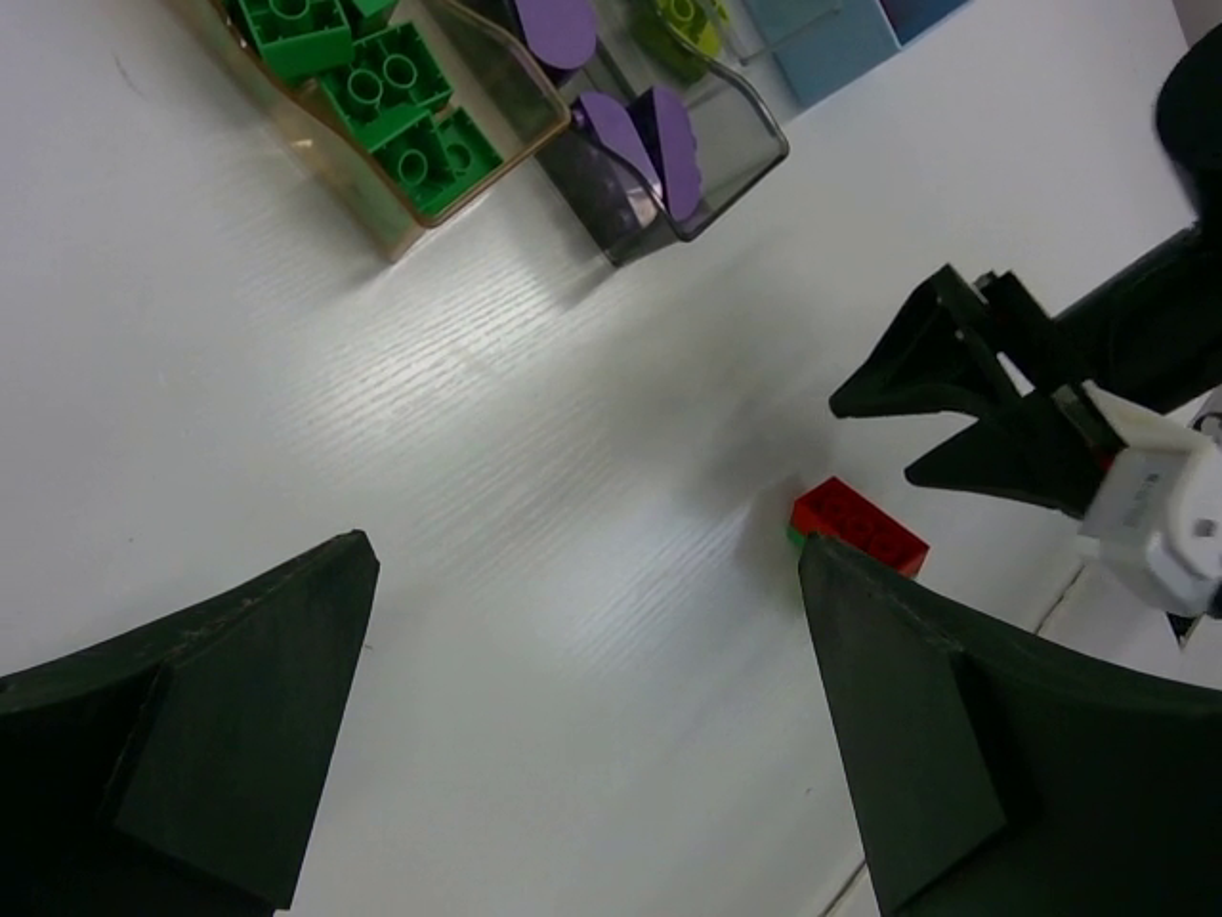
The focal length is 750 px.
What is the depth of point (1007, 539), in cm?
50.2
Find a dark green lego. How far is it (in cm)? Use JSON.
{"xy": [392, 81], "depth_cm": 29.5}
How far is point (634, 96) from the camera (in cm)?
37.6
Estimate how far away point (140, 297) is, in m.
0.276
